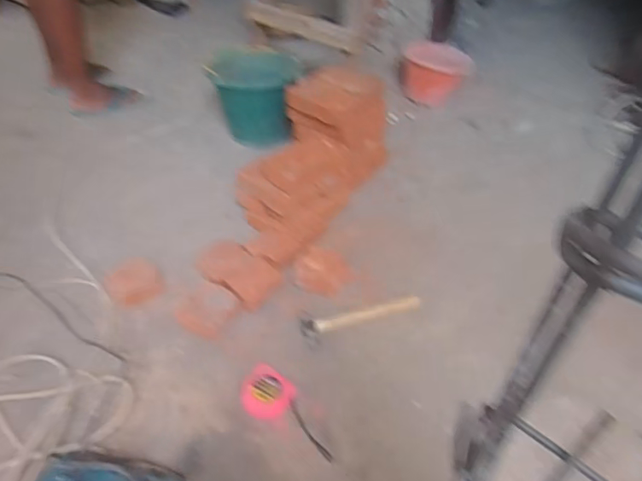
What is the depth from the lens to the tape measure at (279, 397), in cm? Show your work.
Edge pixels: (241, 388), (333, 457)
Actual size across the line of sight ≈ 20.4 cm
Size in the image = √((333 − 241)² + (457 − 388)²) = 115 px
Focal length ≈ 480 px
Distance = focal length × actual size / size in the image = 480 × 20.4 / 115 = 85.1 cm
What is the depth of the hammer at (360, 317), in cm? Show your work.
Edge pixels: (300, 329), (420, 305)
Actual size across the line of sight ≈ 26.0 cm
Size in the image = √((420 − 300)² + (329 − 305)²) = 122 px
Distance = focal length × actual size / size in the image = 480 × 26.0 / 122 = 102.3 cm
